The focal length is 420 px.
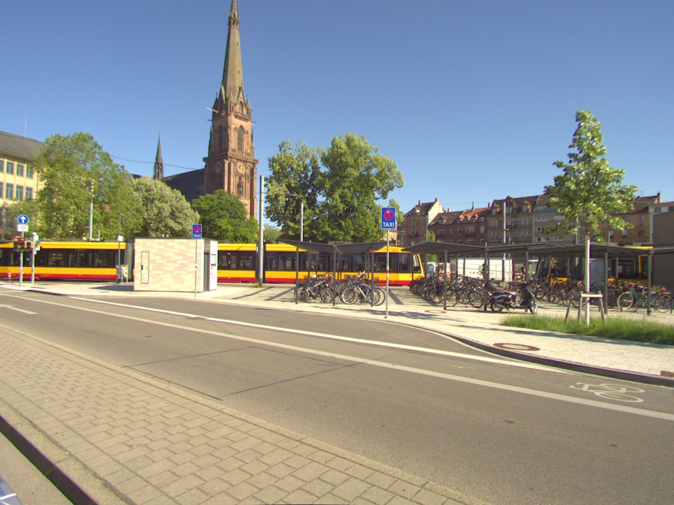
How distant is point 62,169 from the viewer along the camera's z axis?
57716mm

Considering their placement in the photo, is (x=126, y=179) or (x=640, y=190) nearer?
(x=640, y=190)

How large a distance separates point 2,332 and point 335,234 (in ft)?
168

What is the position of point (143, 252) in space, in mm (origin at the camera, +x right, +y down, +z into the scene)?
(-10312, -1, 21699)

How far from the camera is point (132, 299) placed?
17916 mm

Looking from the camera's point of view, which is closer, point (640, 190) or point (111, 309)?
point (640, 190)

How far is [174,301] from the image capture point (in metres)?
17.1

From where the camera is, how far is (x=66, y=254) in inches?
1318

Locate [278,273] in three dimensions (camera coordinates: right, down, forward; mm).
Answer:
(-4679, 1587, 32929)

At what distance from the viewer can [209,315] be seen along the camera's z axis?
1276 centimetres

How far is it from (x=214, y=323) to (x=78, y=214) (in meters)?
57.2

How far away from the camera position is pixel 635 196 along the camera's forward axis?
1224cm

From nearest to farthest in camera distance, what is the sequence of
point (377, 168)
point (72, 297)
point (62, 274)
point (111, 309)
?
point (111, 309) → point (72, 297) → point (62, 274) → point (377, 168)

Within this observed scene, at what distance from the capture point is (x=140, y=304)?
52.7ft

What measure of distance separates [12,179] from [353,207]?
59.8 meters

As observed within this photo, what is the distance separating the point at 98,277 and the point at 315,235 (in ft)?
115

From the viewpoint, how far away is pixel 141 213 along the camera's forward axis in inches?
2533

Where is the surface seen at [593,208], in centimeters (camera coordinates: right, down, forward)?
(632, -105, 1092)

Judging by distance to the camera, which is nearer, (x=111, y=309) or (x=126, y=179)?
(x=111, y=309)

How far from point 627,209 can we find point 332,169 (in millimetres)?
52641

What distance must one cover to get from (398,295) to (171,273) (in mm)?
12119

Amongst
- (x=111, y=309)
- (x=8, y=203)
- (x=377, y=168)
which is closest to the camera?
(x=111, y=309)

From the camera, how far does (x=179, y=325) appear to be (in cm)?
1050
